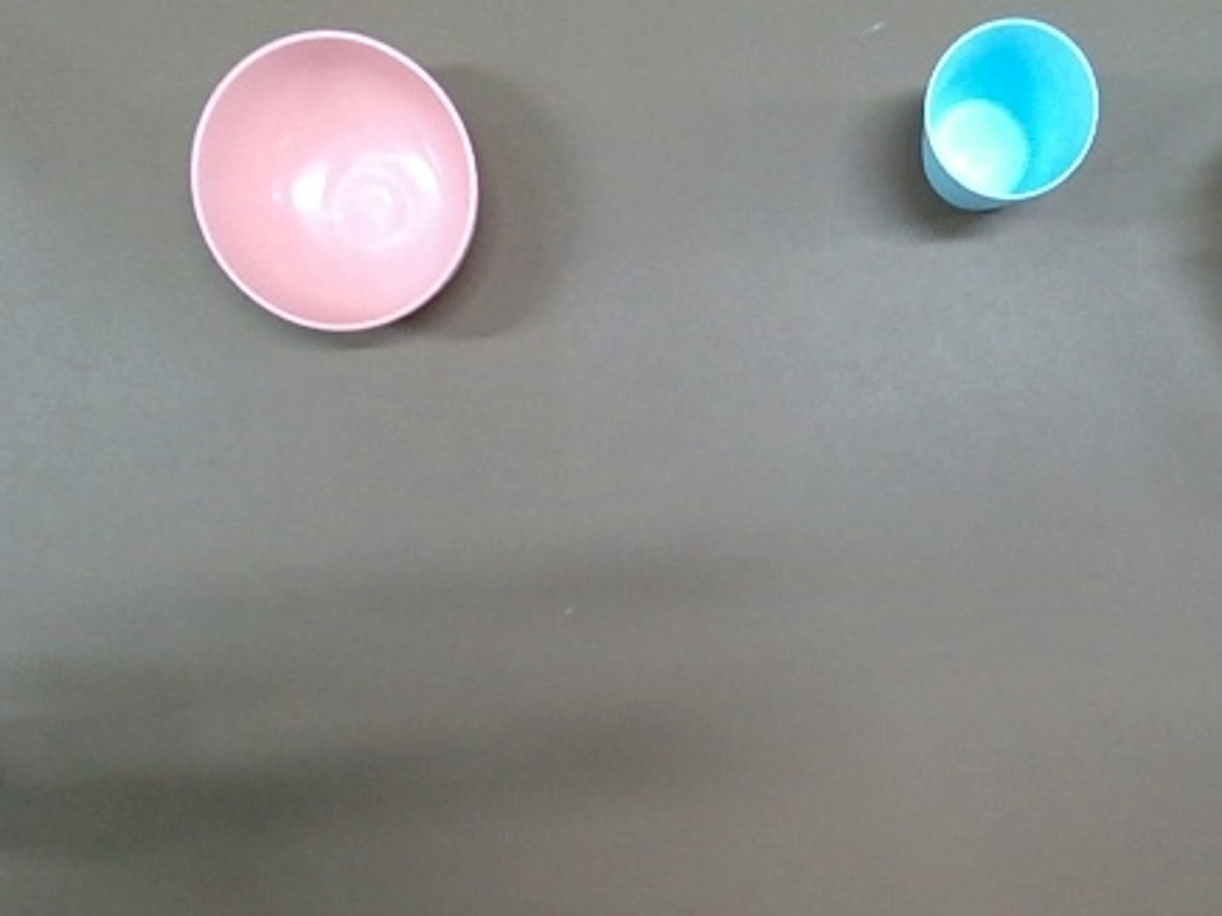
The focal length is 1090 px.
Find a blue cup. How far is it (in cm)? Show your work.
Position in the image: (1012, 91)
Opposite edges: (925, 113), (1096, 113)
Size in pixels = 1096 − 925 = 171 px
Real size ≈ 8.4 cm
Distance from the camera = focal length × real size ÷ size in pixels = 1090 × 8.4 ÷ 171 = 53.5 cm
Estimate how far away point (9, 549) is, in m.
0.58
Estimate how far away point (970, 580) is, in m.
0.59
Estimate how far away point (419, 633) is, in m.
0.59
